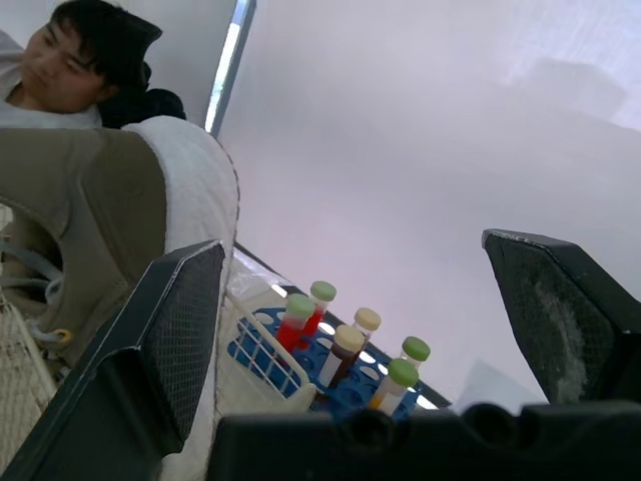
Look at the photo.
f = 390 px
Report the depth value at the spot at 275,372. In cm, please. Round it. I'd estimate 49 cm.
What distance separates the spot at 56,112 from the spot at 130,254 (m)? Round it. Just about 0.89 m.
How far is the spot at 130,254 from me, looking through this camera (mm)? It's 170 mm away.
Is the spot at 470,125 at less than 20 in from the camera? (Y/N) N
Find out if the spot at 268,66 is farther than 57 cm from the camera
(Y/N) Y
